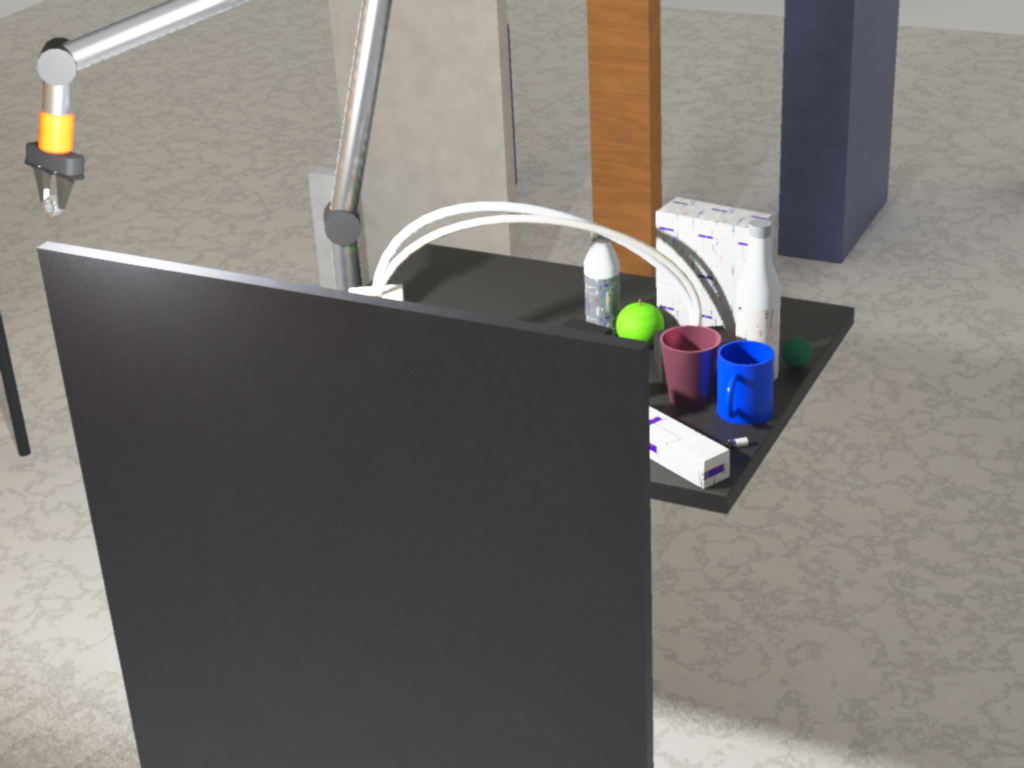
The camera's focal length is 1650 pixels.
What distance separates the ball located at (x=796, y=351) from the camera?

233 cm

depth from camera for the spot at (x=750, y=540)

336 cm

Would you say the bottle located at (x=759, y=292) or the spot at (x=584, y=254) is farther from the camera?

the spot at (x=584, y=254)

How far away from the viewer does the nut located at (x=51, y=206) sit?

233 cm

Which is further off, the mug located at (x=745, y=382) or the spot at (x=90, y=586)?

the spot at (x=90, y=586)

